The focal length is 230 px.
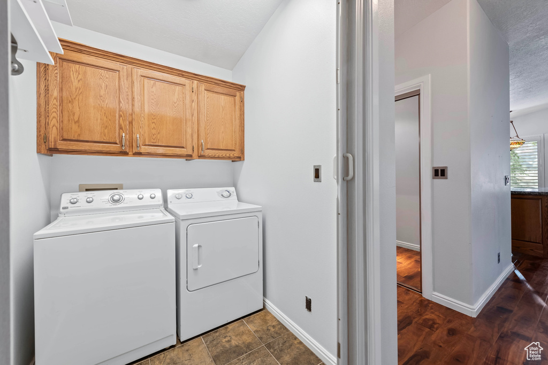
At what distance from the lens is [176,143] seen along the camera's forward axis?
208 centimetres

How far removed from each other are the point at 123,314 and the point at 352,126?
5.58 feet

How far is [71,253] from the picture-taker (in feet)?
4.17

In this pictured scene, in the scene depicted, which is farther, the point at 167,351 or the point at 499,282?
the point at 499,282

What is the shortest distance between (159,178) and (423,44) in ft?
9.13

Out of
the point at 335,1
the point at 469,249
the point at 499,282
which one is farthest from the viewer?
the point at 499,282

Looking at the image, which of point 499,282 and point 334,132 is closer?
point 334,132

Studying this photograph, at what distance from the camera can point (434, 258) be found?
1987 mm

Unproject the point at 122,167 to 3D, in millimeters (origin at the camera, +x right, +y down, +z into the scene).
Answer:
(-1397, -143, 2090)

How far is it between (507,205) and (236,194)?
10.0 feet

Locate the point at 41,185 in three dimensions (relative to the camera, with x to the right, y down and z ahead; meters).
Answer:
(-1.62, 0.02, 1.58)

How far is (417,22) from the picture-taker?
6.89 feet

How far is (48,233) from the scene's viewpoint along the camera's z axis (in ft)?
4.01

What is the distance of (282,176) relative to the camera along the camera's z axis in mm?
1794

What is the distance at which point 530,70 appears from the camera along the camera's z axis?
3.19m

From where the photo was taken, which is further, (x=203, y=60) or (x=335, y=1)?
(x=203, y=60)

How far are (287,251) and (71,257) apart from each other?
1329 millimetres

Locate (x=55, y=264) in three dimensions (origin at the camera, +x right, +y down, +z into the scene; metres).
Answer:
(-1.19, 0.45, 1.23)

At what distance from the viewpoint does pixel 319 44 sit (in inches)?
56.7

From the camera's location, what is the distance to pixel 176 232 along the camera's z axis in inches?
67.3

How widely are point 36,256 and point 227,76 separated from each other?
232cm

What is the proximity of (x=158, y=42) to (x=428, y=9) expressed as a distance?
96.2 inches

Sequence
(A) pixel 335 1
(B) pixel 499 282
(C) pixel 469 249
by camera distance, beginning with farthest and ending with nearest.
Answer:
(B) pixel 499 282 → (C) pixel 469 249 → (A) pixel 335 1
